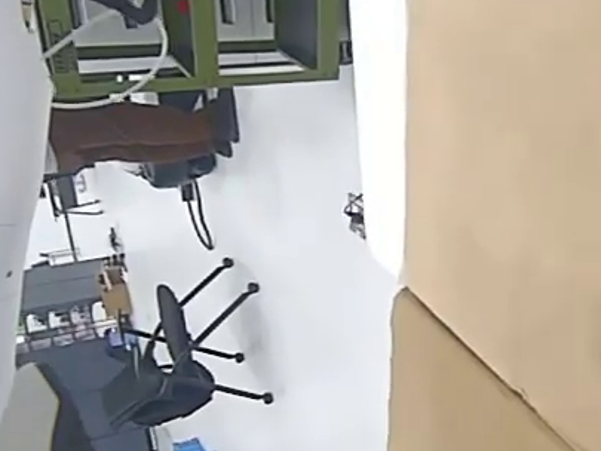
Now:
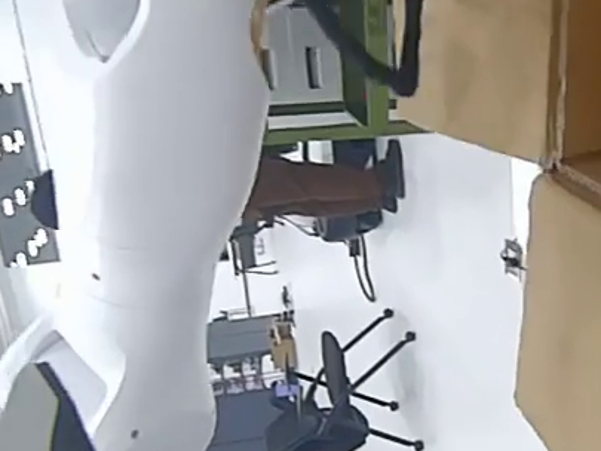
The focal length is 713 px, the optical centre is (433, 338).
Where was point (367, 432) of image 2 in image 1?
[212, 389]
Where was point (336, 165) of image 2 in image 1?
[161, 106]
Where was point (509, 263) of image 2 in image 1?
[353, 219]
